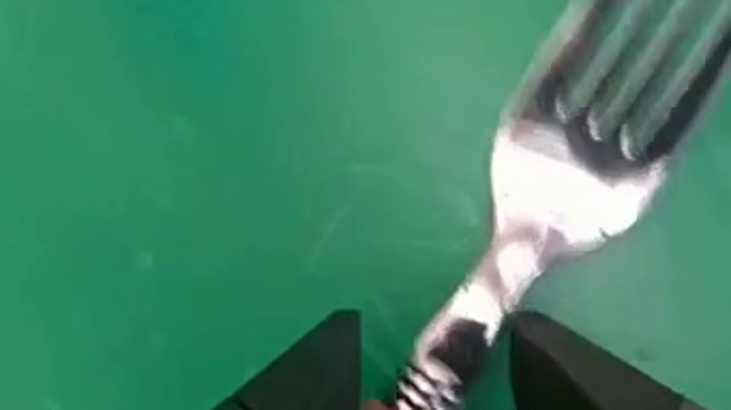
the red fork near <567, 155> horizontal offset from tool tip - right by 21 mm
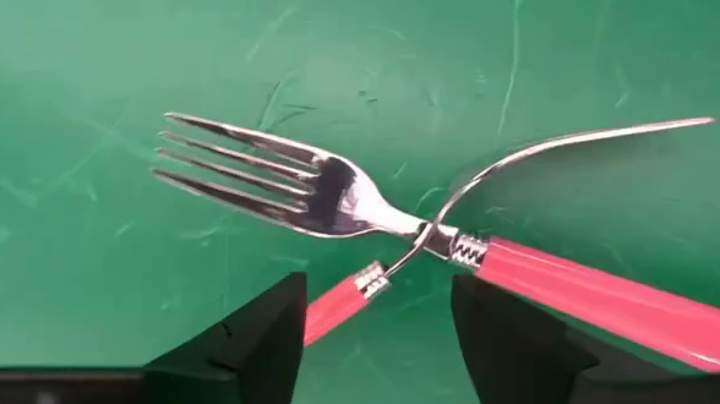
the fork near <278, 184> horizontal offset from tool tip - left by 33 mm
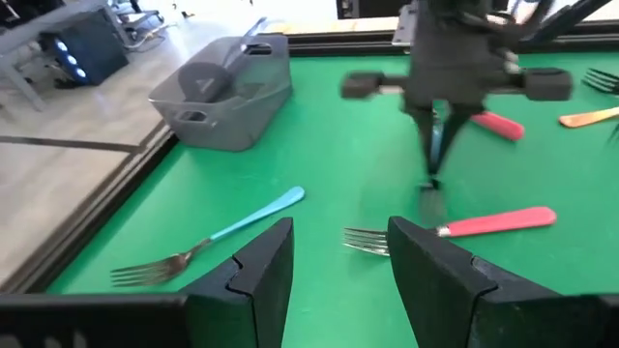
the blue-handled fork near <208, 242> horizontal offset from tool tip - left by 119 mm
